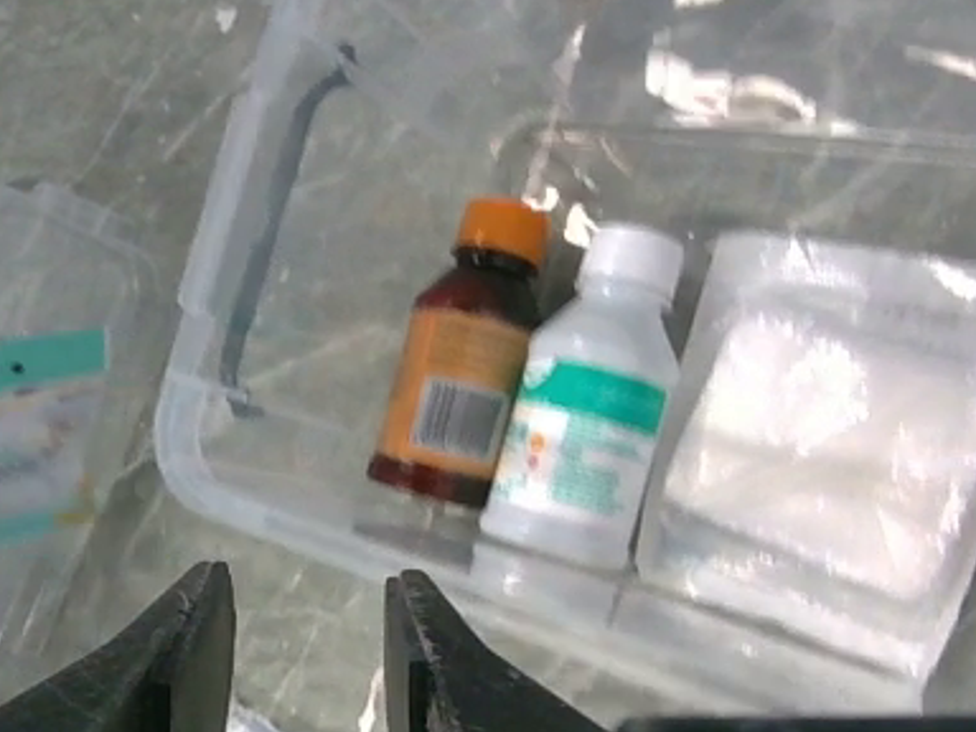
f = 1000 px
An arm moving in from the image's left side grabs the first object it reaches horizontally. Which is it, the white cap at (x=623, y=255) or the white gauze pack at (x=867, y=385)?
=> the white cap
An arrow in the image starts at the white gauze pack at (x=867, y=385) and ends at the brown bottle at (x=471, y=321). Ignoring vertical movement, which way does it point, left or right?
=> left
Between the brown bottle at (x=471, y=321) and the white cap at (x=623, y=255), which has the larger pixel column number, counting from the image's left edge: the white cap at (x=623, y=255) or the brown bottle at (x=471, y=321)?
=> the white cap
